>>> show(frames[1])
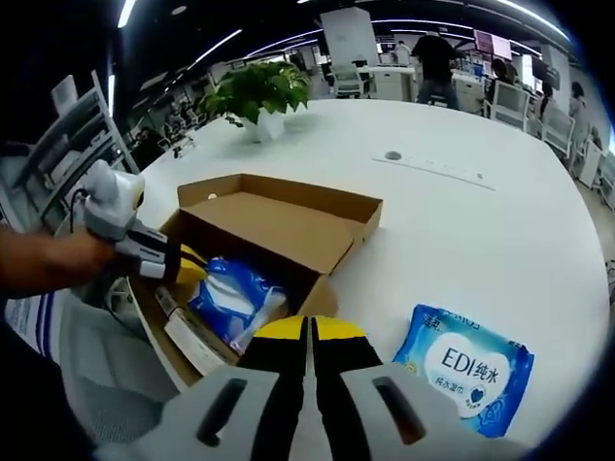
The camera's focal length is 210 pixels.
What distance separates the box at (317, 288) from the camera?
15.9 centimeters
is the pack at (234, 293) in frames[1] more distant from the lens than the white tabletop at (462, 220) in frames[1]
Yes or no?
No
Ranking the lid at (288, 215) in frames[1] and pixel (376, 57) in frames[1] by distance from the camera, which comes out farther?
Pixel (376, 57) in frames[1]
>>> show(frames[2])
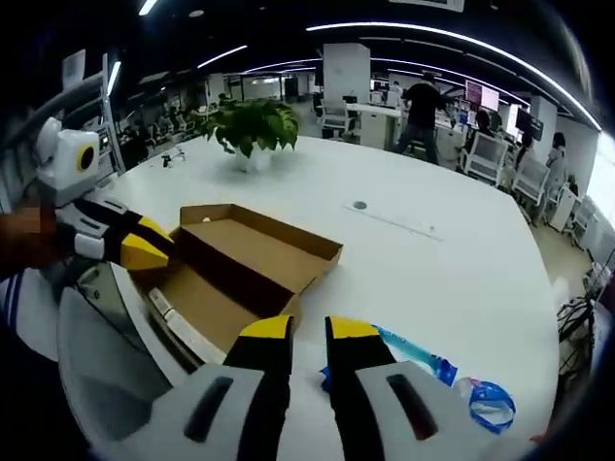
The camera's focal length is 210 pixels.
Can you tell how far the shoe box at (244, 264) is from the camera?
29.1 centimeters
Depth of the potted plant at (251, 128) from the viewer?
62.0 centimeters
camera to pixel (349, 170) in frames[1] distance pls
42.1 centimeters
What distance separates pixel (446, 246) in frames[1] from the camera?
24.2 centimeters
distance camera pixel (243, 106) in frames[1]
51.5 centimeters
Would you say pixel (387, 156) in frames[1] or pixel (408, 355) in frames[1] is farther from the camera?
Pixel (387, 156) in frames[1]
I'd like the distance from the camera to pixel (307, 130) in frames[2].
421.8 centimeters
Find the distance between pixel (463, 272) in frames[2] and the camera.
35.2 centimeters
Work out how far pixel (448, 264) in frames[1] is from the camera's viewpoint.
22.4 centimeters
